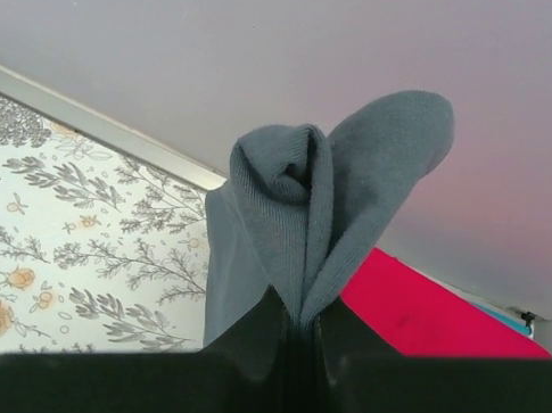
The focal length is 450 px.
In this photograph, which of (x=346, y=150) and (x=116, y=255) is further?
(x=116, y=255)

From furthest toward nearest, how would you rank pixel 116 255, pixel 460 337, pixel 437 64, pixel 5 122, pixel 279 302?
pixel 5 122 > pixel 116 255 > pixel 460 337 > pixel 437 64 > pixel 279 302

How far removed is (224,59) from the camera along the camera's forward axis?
1.064ft

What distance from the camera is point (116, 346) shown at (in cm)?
38.2

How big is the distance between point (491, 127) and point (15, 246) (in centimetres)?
39.0

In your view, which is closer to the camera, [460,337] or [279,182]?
[279,182]

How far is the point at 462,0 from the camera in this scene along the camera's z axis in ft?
0.71

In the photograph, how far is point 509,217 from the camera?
346mm

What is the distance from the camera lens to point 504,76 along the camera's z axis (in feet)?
0.79

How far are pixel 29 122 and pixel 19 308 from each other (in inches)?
7.00

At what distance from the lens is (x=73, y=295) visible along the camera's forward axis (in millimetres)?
391

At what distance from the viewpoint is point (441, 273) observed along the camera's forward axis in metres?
0.47

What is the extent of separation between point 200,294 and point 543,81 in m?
0.32

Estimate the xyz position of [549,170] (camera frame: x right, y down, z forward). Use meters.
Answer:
(0.183, -0.024, 0.286)

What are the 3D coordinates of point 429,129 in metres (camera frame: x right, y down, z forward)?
(0.043, -0.022, 0.124)

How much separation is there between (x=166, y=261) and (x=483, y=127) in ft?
0.95

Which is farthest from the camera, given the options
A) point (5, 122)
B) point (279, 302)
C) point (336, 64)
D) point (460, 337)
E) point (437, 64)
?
point (5, 122)

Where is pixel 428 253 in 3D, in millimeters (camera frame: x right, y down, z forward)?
(156, 48, 447)

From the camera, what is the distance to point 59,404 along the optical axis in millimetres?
33

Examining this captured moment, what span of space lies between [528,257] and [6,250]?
1.497 feet

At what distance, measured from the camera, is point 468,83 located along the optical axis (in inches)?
10.08

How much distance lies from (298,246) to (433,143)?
50 mm

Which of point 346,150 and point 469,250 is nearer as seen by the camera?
point 346,150
